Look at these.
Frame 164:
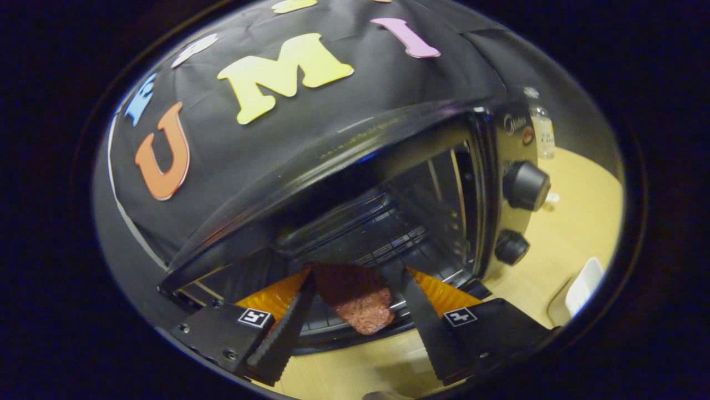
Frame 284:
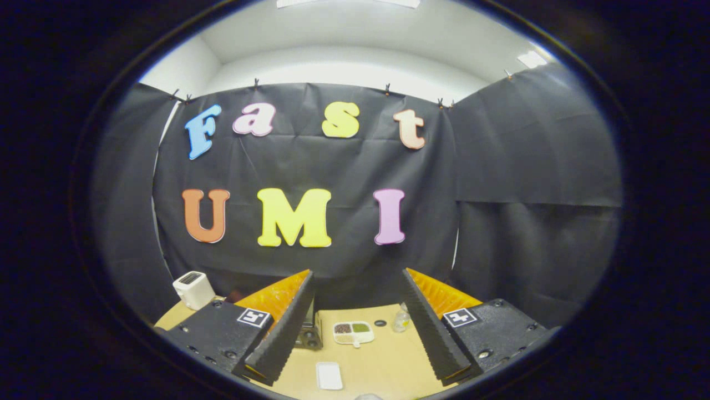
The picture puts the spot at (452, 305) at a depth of 8.1 cm.
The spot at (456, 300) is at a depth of 8.5 cm.
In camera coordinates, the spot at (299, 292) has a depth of 10.5 cm.
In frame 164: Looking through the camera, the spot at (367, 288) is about 13.8 cm away.
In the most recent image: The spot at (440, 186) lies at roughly 90.1 cm from the camera.
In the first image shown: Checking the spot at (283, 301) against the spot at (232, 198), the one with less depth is the spot at (283, 301).
